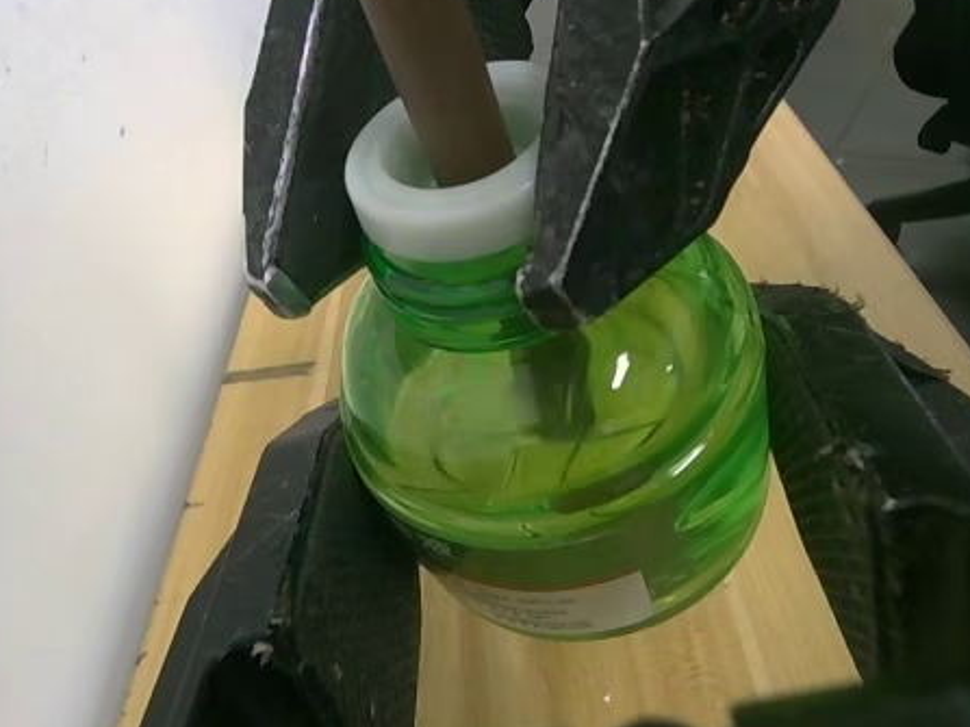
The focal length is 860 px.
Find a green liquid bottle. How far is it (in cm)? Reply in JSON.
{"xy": [554, 443], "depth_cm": 7.1}
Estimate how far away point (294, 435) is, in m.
0.086
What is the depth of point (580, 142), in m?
0.060
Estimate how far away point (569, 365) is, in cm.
7.1
